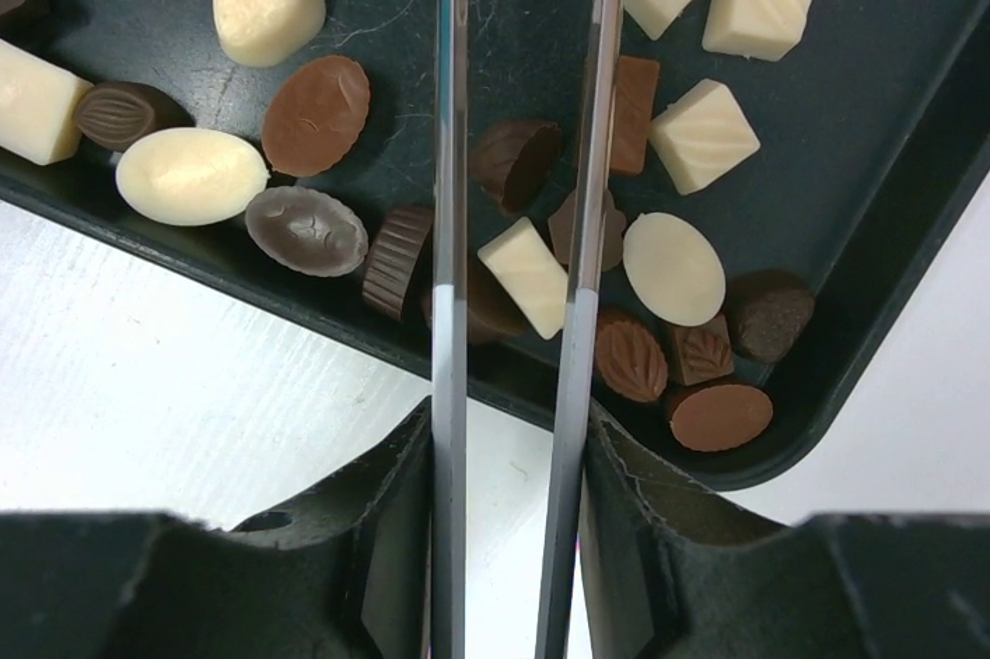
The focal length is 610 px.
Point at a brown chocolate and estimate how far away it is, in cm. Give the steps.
Location: (721, 412)
Edge pixels: (670, 425), (772, 407)
Size in pixels = √((772 - 670)² + (425 - 407)²) = 104 px
True size ≈ 3.7 cm
Depth = focal length × true size / size in pixels = 610 × 3.7 / 104 = 21.7 cm
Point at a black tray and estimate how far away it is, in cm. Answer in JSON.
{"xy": [887, 108], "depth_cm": 20.0}
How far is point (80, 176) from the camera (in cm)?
17.4
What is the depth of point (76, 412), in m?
0.204
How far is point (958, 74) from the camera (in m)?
0.195
